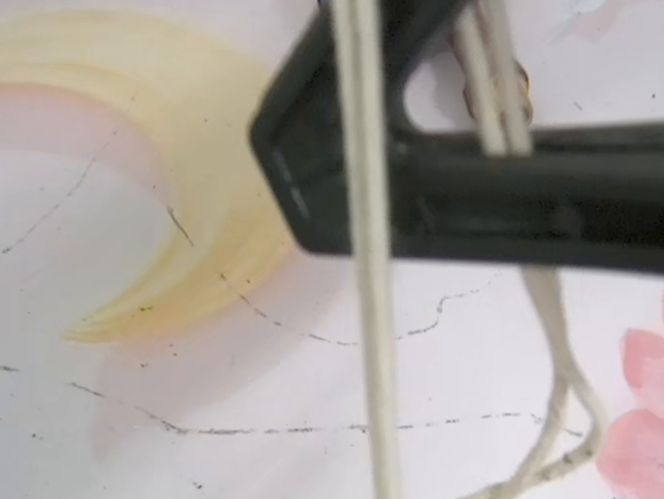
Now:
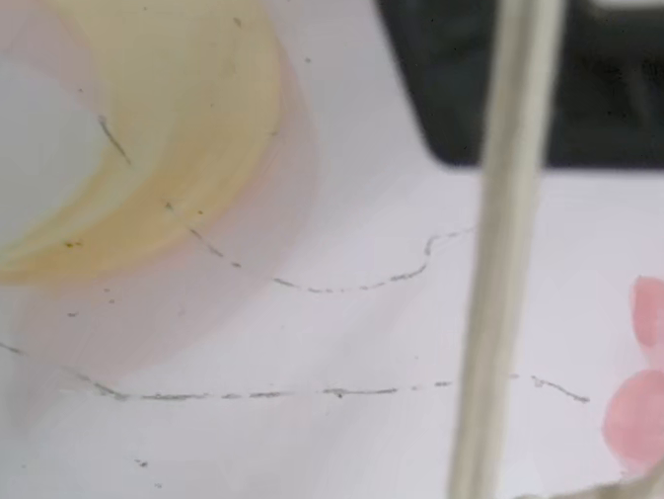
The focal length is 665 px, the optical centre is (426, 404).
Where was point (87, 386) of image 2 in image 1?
[155, 423]
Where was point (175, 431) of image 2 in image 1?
[225, 459]
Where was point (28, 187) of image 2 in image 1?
[110, 264]
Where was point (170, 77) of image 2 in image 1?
[225, 174]
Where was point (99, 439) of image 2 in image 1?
[163, 465]
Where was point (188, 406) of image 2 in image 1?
[237, 439]
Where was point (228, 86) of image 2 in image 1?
hidden
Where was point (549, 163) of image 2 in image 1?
moved
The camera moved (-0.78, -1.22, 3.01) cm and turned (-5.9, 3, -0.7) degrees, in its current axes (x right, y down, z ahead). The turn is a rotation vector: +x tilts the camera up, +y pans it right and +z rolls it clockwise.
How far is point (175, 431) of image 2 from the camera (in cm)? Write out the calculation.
Same point in image 1: (225, 459)
Lens distortion: small
With the camera's turn undone = (225, 459) rotated by (5.9, -3, 0.7) degrees = (187, 388)
Parallax in y = 388 - 431 = -43 px
Pixels from centre = 388 - 404 = -16 px
Depth = (focal length * move down - pixels from centre * move ahead) / parallax = (665 * (-1.22) - (-16) * 3.01) / (-43) = (-811.3 - (-48.16)) / (-43) = -763.14 / (-43) = 17.7 cm
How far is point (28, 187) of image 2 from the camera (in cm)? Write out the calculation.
Same point in image 1: (110, 264)
Lens distortion: small, but non-square pixels can throw off triangulation
Depth by eye: about 18.3 cm
